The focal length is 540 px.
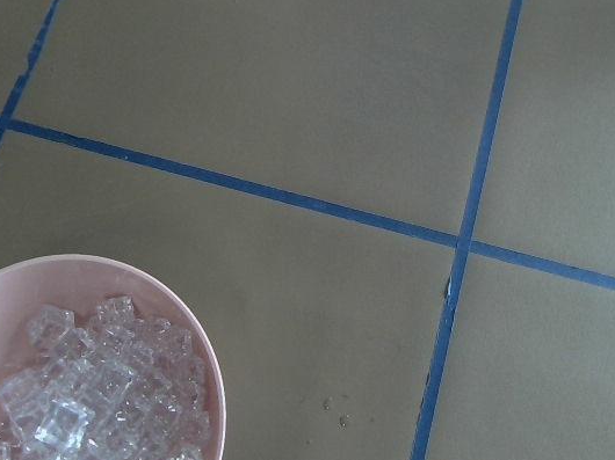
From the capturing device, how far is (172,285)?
1.410 ft

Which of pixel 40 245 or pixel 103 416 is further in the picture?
pixel 40 245

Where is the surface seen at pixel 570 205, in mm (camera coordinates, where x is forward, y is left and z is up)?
(436, -216, 20)

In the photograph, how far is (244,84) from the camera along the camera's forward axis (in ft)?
1.53

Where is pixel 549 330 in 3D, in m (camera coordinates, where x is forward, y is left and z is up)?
(0.415, -0.188, -0.079)

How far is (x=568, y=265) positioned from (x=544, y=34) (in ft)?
0.69

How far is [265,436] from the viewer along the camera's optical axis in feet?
1.32

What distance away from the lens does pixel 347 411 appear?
1.331ft

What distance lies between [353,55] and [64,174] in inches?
10.52

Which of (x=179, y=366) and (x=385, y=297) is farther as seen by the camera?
(x=385, y=297)

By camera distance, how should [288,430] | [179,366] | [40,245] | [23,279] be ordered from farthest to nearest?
[40,245] > [288,430] > [179,366] > [23,279]

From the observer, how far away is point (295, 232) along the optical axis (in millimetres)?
437

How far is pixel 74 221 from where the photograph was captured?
1.455 ft

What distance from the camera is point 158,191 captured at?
17.62 inches

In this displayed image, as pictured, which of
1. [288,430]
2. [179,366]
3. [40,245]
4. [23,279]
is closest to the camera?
[23,279]

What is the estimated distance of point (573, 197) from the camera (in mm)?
437

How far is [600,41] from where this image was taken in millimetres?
468

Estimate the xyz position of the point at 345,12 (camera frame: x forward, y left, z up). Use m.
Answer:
(0.480, -0.034, 0.197)

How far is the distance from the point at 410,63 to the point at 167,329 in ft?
0.98

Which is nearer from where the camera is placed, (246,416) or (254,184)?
(246,416)

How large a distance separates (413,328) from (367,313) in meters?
0.04

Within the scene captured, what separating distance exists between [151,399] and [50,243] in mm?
161

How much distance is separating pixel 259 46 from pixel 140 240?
198 mm
